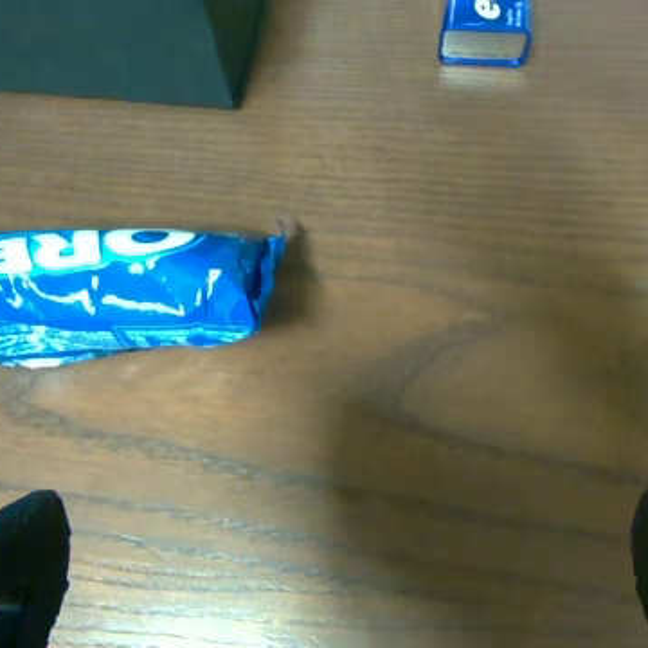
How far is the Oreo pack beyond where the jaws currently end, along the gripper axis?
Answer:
3.8 in
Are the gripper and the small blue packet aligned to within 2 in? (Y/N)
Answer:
N
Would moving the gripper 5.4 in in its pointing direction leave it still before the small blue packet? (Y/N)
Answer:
Y
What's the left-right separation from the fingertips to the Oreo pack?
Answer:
left by 4.1 in
